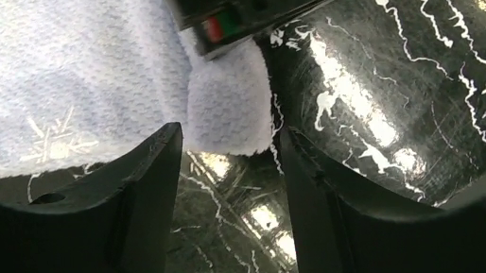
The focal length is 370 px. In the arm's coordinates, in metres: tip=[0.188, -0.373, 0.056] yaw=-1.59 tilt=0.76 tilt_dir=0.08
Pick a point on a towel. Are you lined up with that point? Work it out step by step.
Towel: pixel (62, 60)
Spot straight below the gripper: (234, 130)
Offset right in the picture: about -0.090 m
Offset up in the picture: about 0.029 m
Picture right, in the arm's axes = (cos(yaw), sin(yaw)) = (cos(-1.59), sin(-1.59)) = (-0.019, -1.000)
Picture up, in the arm's axes = (-sin(yaw), cos(yaw)) = (1.000, -0.019)
Move = offset right * picture right + offset up * picture up = -0.090 * (-0.019, -1.000) + 0.029 * (1.000, -0.019) = (0.031, 0.089) m
New position = tip + move = (0.188, -0.373) + (0.031, 0.089) = (0.219, -0.284) m
Length of the move = sqrt(0.031^2 + 0.089^2) = 0.094 m
Lined up (within 0.02 m)? 0.094 >= 0.02, so no
